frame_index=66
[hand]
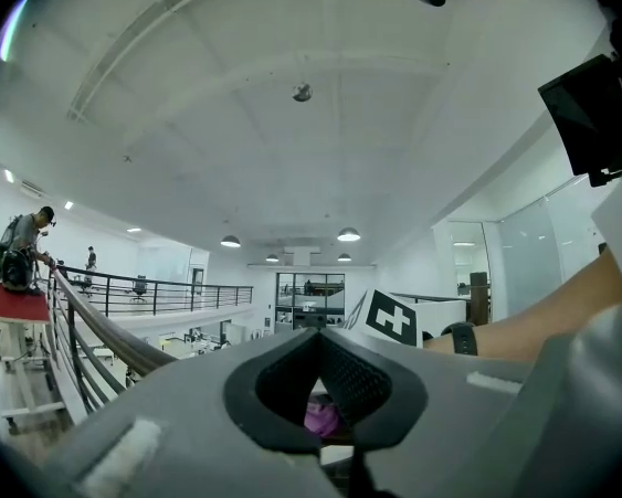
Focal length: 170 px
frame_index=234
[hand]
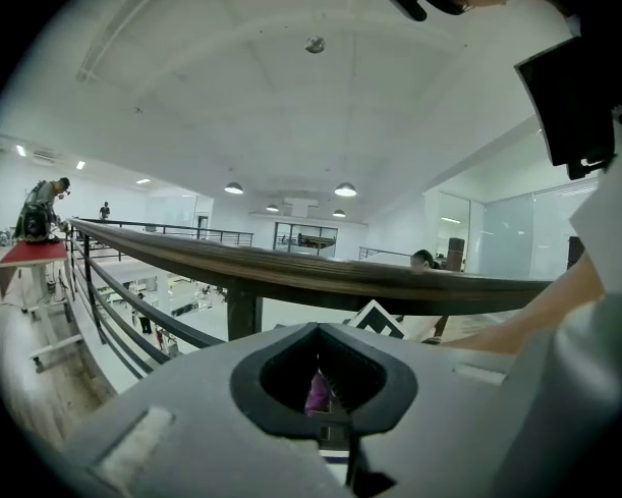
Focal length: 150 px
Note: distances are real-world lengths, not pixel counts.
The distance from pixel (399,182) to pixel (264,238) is 6.76 m.
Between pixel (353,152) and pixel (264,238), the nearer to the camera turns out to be pixel (353,152).
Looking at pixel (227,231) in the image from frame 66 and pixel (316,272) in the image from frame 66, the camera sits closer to pixel (227,231) in the image from frame 66.
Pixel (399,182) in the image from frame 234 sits 2.93 m from the camera.
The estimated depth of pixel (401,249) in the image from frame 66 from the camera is 4.03 m.
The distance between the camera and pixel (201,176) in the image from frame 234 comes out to 3.90 m.
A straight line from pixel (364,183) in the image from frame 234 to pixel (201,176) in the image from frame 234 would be 5.37 m long.
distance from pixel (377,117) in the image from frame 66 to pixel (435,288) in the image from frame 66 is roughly 2.94 m
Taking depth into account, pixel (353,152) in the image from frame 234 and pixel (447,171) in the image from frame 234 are 2.65 m apart.
